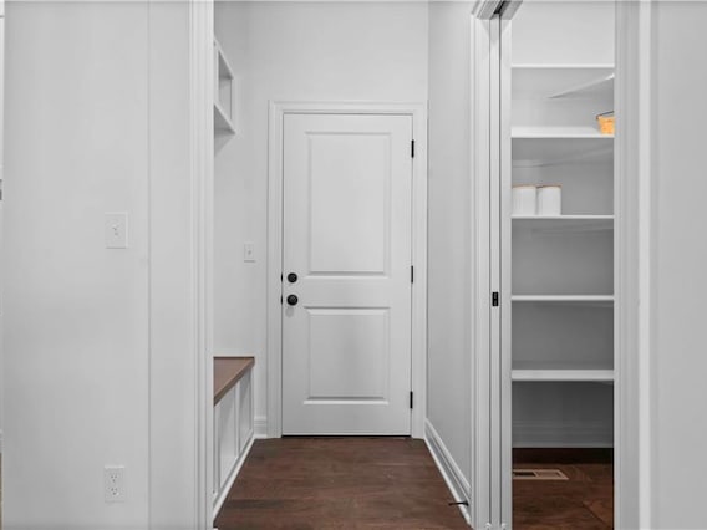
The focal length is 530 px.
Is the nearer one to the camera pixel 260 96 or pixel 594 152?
pixel 594 152

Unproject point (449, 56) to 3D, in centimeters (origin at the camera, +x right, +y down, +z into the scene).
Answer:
(50, -108, 279)

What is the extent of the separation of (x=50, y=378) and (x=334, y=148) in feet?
7.33

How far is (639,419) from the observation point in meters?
0.99

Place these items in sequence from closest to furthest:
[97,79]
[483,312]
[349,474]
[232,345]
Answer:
[97,79], [483,312], [349,474], [232,345]

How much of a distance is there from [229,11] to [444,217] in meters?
1.95

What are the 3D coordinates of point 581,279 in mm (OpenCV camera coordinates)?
(1300, 82, 3072)

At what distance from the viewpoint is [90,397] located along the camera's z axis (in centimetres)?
171

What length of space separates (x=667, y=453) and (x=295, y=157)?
112 inches

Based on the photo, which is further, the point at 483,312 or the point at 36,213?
the point at 483,312

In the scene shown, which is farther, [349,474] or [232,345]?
[232,345]

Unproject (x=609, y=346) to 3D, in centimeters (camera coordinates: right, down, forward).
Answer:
(146, 47, 308)

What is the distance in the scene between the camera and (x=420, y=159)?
3440mm

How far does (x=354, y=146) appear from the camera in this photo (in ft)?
11.3

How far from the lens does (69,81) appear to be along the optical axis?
1.70m

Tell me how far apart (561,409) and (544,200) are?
1.27 m

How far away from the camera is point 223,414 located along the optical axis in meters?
2.66

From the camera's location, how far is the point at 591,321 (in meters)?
3.09

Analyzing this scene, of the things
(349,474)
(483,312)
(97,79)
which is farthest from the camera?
(349,474)

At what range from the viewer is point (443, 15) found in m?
2.96

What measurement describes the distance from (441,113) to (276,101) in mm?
1077

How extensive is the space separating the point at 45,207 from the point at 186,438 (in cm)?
88

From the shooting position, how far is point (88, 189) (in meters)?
1.71
